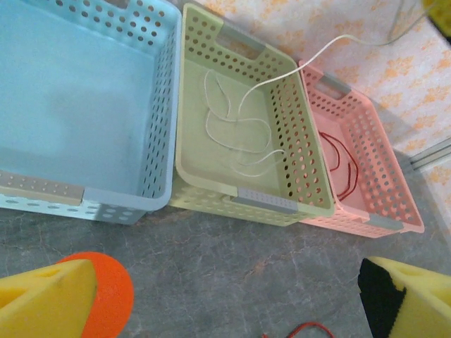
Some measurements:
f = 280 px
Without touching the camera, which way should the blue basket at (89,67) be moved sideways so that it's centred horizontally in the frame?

Right.

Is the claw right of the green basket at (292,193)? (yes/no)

No.

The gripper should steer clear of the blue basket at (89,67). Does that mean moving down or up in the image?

Down.

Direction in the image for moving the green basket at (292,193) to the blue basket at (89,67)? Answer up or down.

Up.

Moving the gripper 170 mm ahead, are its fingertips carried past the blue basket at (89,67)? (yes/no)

No.

